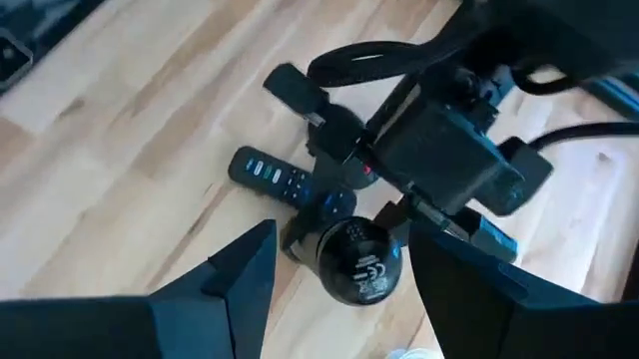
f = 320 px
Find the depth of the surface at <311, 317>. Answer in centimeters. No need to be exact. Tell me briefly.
The surface at <311, 317> lies at roughly 33 centimeters from the camera.
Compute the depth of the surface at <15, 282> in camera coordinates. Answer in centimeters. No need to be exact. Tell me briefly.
Looking through the camera, the surface at <15, 282> is about 28 centimeters away.
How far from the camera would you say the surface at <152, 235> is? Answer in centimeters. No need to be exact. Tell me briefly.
In this image, the depth of the surface at <152, 235> is roughly 31 centimeters.
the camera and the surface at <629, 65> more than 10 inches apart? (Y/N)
N
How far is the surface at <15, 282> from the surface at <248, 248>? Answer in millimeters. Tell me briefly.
The estimated distance from the surface at <248, 248> to the surface at <15, 282> is 328 millimeters.
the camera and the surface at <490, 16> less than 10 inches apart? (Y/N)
Y
